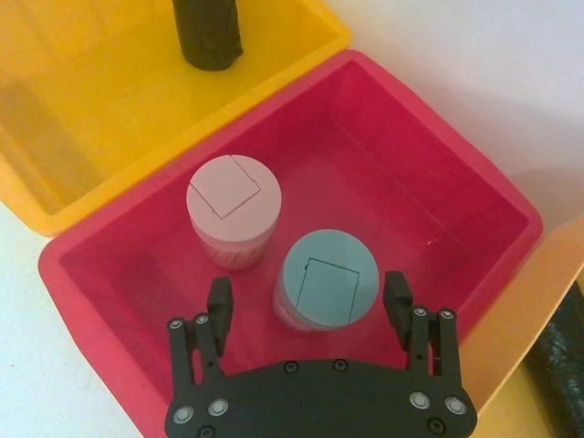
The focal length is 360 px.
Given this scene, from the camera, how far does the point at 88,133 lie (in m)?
0.28

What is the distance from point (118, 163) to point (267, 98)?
129mm

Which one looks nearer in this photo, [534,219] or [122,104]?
[534,219]

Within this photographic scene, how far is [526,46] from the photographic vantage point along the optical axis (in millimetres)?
226

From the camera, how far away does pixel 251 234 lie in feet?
0.60

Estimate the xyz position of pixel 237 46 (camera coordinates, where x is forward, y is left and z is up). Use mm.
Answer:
(298, 47, 143)

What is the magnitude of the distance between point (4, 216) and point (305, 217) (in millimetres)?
213

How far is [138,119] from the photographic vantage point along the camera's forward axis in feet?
0.94

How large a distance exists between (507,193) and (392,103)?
9.6 centimetres

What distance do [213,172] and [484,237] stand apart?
0.20 metres

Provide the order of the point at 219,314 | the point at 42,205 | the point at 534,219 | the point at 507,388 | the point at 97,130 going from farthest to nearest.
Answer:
the point at 97,130 > the point at 507,388 > the point at 534,219 > the point at 42,205 > the point at 219,314

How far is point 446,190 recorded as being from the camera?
10.28 inches

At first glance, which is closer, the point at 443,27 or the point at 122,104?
the point at 443,27

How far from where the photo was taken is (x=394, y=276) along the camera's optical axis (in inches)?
6.56

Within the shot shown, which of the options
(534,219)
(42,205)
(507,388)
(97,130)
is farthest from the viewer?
(97,130)

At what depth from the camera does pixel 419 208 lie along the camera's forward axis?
0.958 ft

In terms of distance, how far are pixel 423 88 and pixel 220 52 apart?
170 millimetres

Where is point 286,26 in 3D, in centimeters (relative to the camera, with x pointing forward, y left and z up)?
(29.0, 0.6, 15.6)

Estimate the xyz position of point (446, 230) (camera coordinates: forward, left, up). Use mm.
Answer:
(287, -123, -9)

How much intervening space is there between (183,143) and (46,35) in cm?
16.7

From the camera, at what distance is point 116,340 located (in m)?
0.17

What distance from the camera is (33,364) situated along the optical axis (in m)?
0.22

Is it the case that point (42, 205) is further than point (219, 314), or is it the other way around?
point (42, 205)
